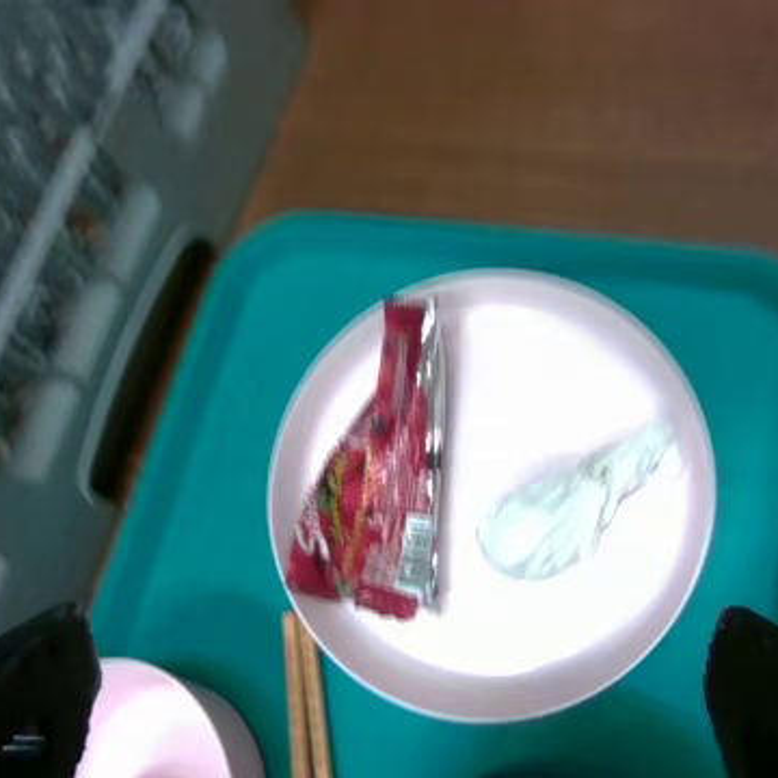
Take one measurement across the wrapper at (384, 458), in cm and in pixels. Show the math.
True size ≈ 13.2 cm
Opposite edges: (358, 604), (412, 302)
Apparent size = √((412 − 358)² + (604 − 302)²) = 307 px
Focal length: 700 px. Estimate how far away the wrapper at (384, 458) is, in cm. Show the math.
Depth = focal length × true size ÷ apparent size = 700 × 13.2 ÷ 307 = 30.1 cm
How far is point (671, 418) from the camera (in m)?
0.283
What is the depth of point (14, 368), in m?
0.313
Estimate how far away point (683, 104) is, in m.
0.344
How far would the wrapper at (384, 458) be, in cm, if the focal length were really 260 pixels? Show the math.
Depth = focal length × true size ÷ apparent size = 260 × 13.2 ÷ 307 = 11.2 cm
